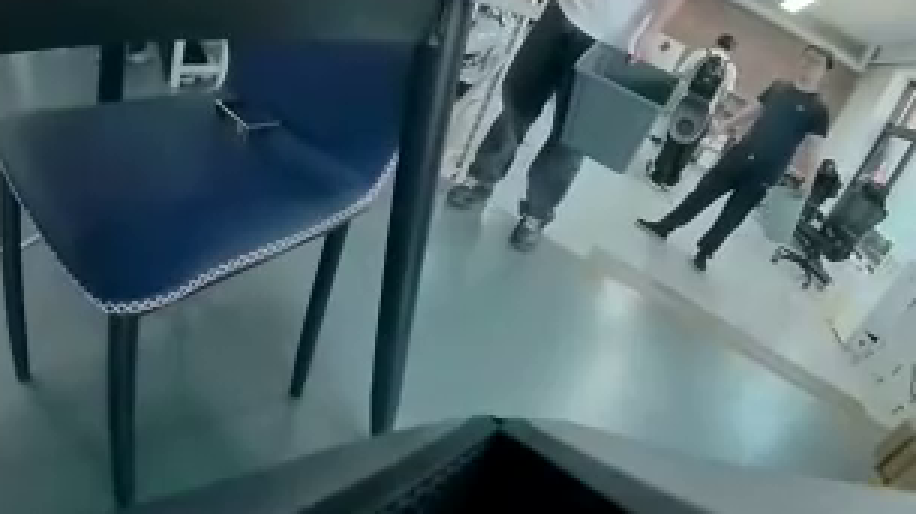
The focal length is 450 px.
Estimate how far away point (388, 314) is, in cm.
51.3
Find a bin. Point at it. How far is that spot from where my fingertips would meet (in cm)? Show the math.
Where the fingertips would meet: at (522, 400), depth ≈ 11.0 cm
Bin: at (620, 94), depth ≈ 112.2 cm
Forward = object depth - fingertip depth = 112.2 - 11.0 = 101.2 cm
Right of the fingertips ≈ 32.3 cm
Down from the fingertips ≈ -30.4 cm
Distance = √(forward² + right² + down²) = √(101.2² + 32.3² + (-30.4)²) = 110.5 cm
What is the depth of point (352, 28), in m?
0.30
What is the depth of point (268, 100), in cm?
65.0
